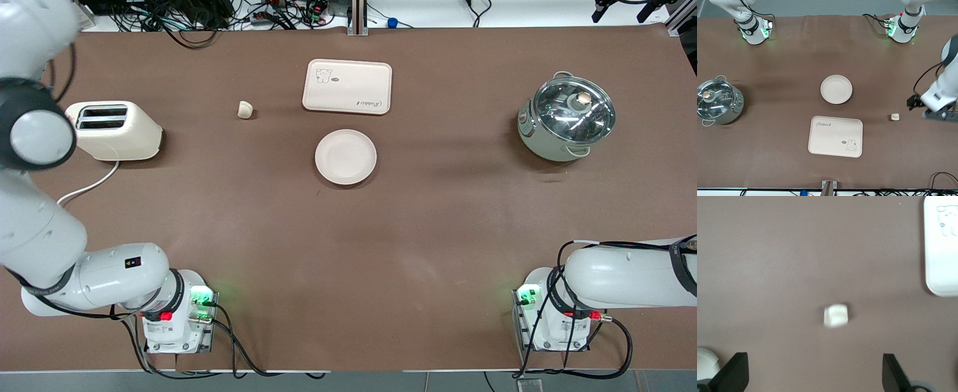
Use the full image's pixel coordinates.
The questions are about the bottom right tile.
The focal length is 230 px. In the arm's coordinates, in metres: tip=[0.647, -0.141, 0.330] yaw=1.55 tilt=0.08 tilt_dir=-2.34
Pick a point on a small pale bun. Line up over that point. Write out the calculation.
Small pale bun: pixel (836, 315)
Going straight down, the gripper lands at: (834, 303)
Gap right in the image ≈ 0.004 m
Gap up in the image ≈ -0.022 m
Image right, in the arm's axes = (cos(yaw), sin(yaw)) = (cos(1.55), sin(1.55)) = (0.021, 1.000)
Image up, in the arm's axes = (-sin(yaw), cos(yaw)) = (-1.000, 0.021)
Move = gap right × image right + gap up × image up = 0.004 × (0.021, 1.000) + (-0.022) × (-1.000, 0.021) = (0.022, 0.004) m
New position = tip + move = (0.647, -0.141) + (0.022, 0.004) = (0.669, -0.137) m
Length of the move = √(0.022² + 0.004²) = 0.022 m
Lined up already (within 0.02 m)? 0.022 ≥ 0.02, so no
